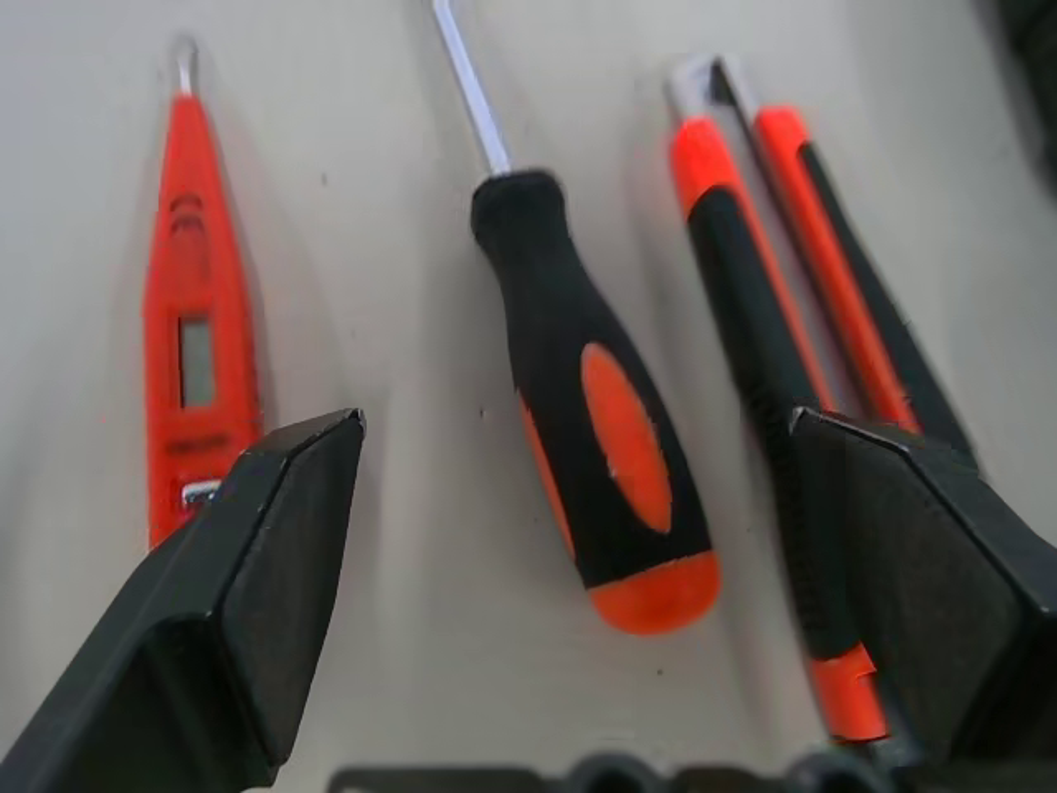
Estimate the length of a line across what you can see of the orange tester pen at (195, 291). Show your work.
Actual span: about 1.8 cm
Edges: (145, 293), (244, 291)
Apparent span = sqrt((244 - 145)^2 + (293 - 291)^2) = 99 px
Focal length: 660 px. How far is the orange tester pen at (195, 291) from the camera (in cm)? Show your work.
Depth = focal length * actual span / apparent span = 660 * 1.8 / 99 = 12.0 cm
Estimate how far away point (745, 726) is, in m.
0.113
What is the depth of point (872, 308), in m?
0.127
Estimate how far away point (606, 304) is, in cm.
12.2
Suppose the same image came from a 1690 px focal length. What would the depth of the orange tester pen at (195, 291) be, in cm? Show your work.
Depth = focal length * actual span / apparent span = 1690 * 1.8 / 99 = 30.7 cm
